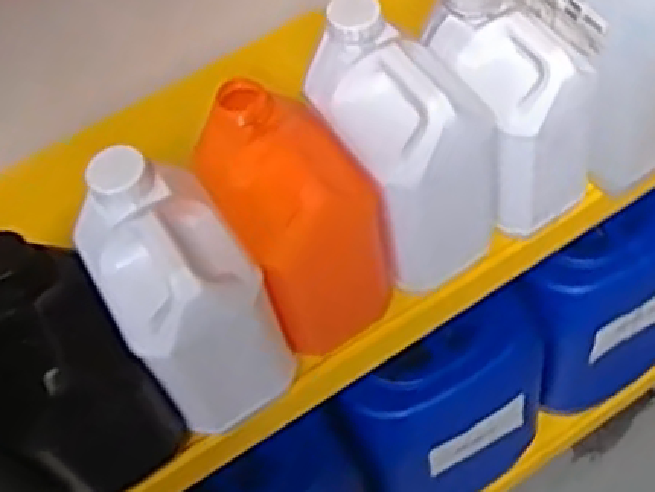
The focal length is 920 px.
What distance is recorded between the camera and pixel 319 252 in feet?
2.329

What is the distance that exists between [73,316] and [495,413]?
2.144 ft

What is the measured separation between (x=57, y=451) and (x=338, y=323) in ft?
0.803

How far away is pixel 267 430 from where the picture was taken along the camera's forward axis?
0.861 metres

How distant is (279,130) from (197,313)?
0.476 ft

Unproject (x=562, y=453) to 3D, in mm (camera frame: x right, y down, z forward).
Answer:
(382, 330, 1519)

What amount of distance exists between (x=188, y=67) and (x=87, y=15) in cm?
16.8

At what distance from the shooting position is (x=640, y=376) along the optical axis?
145.0cm

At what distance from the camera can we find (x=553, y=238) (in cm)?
89.9

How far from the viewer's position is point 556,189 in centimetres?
83.0

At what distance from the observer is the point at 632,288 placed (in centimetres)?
119.4

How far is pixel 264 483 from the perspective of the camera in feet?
3.449

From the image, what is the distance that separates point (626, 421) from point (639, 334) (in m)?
0.327

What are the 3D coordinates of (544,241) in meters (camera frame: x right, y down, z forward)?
(0.213, -0.005, 0.897)

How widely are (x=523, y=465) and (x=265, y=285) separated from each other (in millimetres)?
860

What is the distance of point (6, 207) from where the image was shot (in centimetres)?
105.4

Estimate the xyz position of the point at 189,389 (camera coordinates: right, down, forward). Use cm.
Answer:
(-10.3, 10.6, 73.9)

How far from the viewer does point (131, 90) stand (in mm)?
1086
